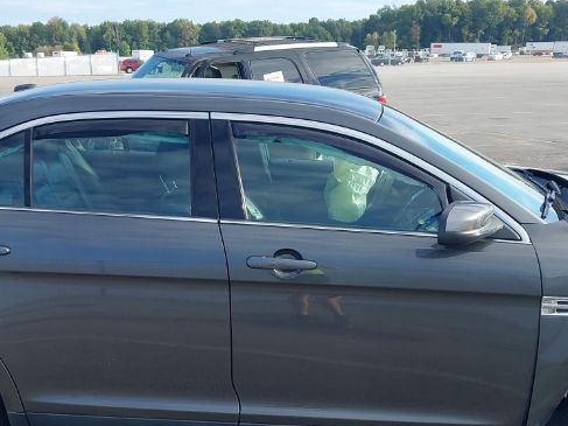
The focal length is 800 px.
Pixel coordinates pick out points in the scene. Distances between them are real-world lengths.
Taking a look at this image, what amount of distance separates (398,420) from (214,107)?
4.93 feet

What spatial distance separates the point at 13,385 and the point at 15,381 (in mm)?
29

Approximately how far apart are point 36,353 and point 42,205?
0.61 m

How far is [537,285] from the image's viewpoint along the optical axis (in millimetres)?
3109

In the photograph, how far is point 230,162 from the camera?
3313 mm

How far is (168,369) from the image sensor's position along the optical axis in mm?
3227

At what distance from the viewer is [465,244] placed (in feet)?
10.3

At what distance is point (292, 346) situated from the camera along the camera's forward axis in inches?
124

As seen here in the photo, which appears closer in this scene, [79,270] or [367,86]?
[79,270]

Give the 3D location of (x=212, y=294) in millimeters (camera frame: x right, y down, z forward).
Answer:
(-282, 323, 3147)

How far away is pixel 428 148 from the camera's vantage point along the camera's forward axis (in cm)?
339

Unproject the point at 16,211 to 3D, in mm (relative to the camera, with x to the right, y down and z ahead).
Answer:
(-1111, -5, 3305)

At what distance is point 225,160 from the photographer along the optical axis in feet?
10.9

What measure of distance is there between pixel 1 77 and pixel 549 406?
6752 cm

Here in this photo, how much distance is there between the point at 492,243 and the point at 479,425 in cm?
74

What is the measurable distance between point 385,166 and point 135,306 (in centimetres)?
116

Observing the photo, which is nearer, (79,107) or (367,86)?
(79,107)

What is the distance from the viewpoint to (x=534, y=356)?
3.14 metres

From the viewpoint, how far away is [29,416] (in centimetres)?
335

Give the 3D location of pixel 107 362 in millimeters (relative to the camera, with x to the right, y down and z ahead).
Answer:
(-725, 613, 3237)

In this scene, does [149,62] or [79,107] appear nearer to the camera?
[79,107]
